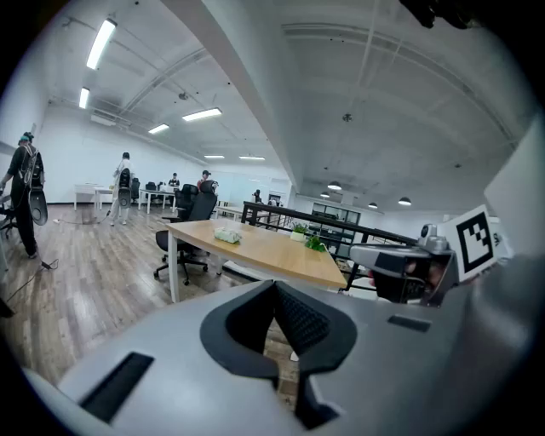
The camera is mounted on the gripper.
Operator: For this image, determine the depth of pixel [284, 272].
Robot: About 1.9 feet.
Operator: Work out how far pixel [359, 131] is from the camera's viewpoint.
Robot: About 8.7 feet.
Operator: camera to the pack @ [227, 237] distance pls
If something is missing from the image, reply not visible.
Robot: About 2.5 feet.
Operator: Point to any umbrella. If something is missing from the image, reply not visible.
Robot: not visible
